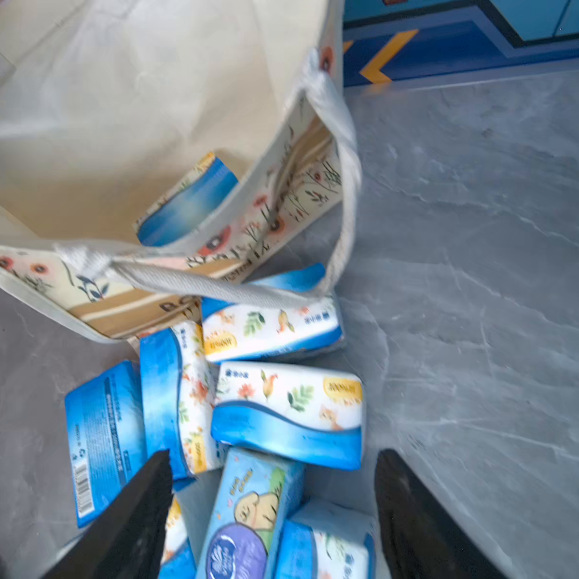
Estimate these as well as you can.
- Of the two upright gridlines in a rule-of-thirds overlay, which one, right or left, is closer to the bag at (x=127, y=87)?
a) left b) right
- a)
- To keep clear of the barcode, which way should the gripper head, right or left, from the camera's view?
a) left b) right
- b)
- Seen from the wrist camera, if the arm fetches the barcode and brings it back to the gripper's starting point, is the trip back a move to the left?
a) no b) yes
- a)
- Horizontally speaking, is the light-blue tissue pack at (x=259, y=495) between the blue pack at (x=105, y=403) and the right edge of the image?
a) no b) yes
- b)
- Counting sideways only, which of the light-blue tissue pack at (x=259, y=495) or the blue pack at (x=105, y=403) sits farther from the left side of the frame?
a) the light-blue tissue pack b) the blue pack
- a)
